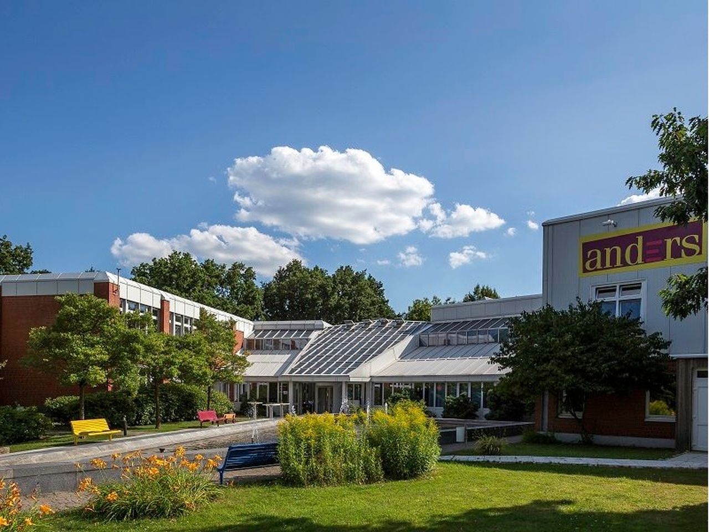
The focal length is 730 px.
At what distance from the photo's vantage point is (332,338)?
45.1m

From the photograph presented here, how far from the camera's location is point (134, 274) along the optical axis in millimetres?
60812

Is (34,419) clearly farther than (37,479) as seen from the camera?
Yes

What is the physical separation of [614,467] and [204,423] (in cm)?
1931

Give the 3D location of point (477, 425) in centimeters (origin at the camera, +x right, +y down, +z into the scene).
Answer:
(405, 525, 2389)

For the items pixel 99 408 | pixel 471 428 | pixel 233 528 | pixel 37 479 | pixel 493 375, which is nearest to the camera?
pixel 233 528

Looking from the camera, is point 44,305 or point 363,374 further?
point 363,374

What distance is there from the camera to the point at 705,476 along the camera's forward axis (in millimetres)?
14406

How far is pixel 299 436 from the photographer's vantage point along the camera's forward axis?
13.0m

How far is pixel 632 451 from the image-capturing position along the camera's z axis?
1927 cm

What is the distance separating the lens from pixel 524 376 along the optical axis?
819 inches

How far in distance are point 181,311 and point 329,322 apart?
105 ft

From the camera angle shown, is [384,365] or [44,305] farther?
[384,365]

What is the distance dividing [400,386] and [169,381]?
12063 millimetres

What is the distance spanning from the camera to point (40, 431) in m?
23.0

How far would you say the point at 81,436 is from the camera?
2223 centimetres

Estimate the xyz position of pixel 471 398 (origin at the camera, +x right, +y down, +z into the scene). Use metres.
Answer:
(5.48, 6.18, 34.00)

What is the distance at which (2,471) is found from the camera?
1118 centimetres

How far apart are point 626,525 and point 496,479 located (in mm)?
4249

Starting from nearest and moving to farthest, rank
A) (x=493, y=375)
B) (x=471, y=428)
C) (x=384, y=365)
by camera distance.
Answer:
(x=471, y=428)
(x=493, y=375)
(x=384, y=365)

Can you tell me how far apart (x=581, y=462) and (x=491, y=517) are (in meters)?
7.37

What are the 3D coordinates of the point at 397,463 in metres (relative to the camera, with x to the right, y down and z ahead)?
(0.80, 3.63, 13.40)

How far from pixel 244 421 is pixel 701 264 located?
19.0 metres
